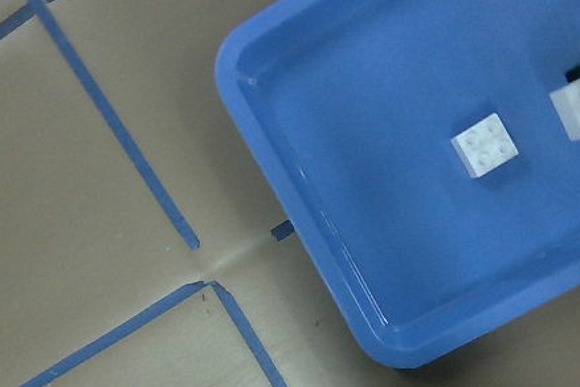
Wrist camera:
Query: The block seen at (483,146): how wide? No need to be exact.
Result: 4 centimeters
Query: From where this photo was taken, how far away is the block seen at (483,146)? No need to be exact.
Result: 45 centimeters
